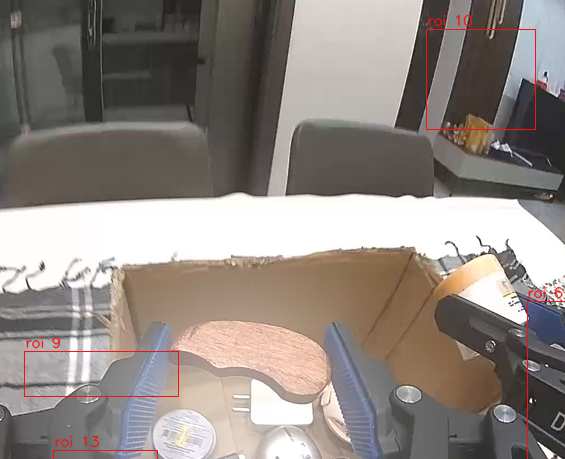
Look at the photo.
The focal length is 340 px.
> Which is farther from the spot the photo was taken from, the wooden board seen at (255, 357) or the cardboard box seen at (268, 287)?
cardboard box
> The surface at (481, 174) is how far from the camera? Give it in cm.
243.9
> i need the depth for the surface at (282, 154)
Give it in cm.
149.5
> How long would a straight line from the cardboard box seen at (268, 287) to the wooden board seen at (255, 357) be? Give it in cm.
13.9
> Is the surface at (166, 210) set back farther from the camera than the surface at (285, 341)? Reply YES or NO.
YES.
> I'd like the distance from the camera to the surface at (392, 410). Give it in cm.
7.2
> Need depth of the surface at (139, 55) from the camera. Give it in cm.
264.4
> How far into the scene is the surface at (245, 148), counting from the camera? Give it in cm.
165.5
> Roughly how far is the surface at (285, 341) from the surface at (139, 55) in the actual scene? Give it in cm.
327.3
